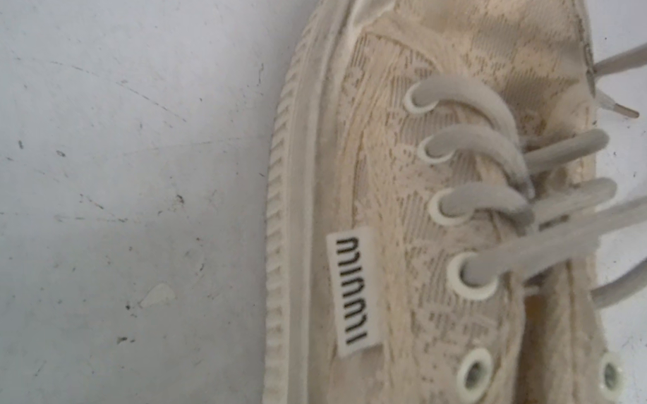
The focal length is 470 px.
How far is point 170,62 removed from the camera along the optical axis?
0.495ft

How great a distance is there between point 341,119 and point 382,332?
4.9 cm

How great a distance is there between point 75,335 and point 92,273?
0.052 feet

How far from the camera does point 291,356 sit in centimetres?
9.9

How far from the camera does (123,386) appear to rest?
13.0cm

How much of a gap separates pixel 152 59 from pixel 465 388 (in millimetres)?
127

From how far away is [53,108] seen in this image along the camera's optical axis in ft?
0.454

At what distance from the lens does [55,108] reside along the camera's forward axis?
0.139 meters

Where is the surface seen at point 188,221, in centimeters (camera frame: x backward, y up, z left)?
(-14.4, -0.6, 4.0)

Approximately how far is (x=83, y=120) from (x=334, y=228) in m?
0.087

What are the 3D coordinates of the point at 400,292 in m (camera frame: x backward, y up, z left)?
(-0.084, -0.015, -0.014)

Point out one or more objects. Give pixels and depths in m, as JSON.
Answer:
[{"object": "beige shoe", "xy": [430, 199], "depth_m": 0.092}]

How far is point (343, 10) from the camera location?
0.401ft

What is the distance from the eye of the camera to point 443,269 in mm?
83

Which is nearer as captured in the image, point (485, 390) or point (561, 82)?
point (485, 390)

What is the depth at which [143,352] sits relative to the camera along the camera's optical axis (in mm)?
133

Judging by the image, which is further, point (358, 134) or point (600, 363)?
point (358, 134)

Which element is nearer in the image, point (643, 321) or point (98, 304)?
point (98, 304)
